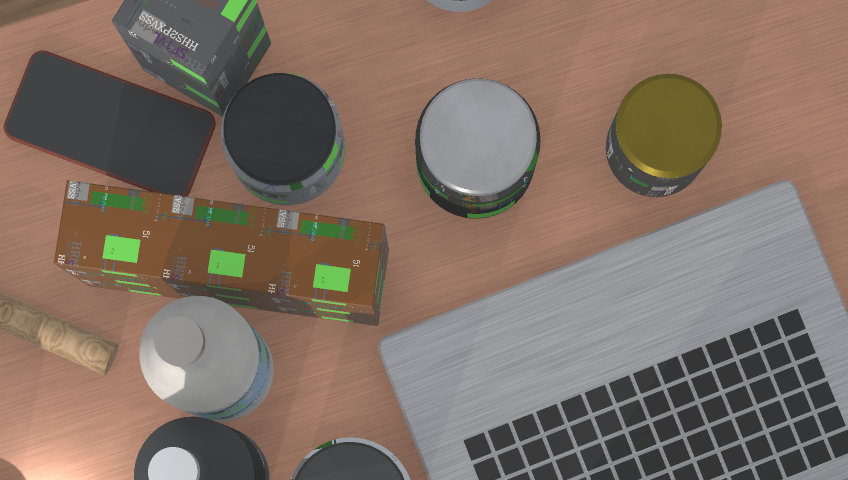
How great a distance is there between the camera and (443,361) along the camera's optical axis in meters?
1.737

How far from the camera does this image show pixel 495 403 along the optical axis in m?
1.733

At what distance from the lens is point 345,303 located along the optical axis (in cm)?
159.1

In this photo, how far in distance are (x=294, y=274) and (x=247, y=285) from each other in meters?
0.032

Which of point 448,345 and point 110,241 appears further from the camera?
point 448,345

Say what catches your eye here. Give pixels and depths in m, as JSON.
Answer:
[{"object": "box", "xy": [223, 252], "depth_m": 1.595}, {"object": "bottle", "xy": [206, 359], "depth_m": 1.496}]

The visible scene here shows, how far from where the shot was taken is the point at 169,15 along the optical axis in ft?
5.233

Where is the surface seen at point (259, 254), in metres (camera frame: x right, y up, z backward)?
(-0.110, -0.010, -1.595)

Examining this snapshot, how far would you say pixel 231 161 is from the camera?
1.682 m

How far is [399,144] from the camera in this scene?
1768mm

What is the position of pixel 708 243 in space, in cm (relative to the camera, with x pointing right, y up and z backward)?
(20.9, -0.3, -174.6)

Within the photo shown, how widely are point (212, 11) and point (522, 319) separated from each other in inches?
13.15

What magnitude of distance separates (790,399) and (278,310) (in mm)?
379

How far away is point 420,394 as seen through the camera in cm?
173.4

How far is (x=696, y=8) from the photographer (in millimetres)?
1778

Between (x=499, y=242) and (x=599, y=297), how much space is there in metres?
0.085

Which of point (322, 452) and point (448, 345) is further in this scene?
point (448, 345)
